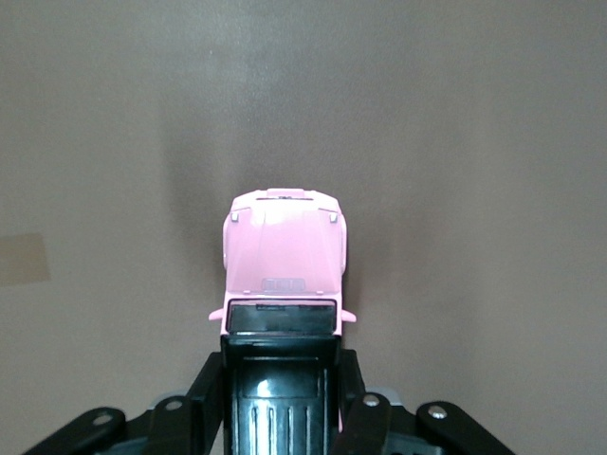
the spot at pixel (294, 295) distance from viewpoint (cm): 14.7
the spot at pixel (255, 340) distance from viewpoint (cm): 13.5
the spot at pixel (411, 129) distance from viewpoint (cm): 16.7
